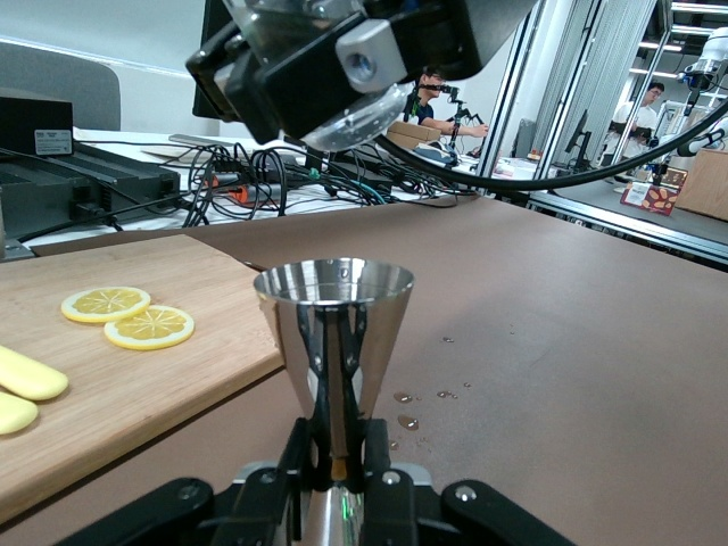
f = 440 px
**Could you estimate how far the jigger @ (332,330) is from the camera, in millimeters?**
About 106 mm

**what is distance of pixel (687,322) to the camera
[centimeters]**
About 65.7 cm

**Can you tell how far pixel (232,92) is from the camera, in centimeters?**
About 19.1 cm

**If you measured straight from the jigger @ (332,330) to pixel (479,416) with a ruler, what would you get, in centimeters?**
About 27.2 cm

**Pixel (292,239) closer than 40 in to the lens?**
Yep

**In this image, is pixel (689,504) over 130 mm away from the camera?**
Yep

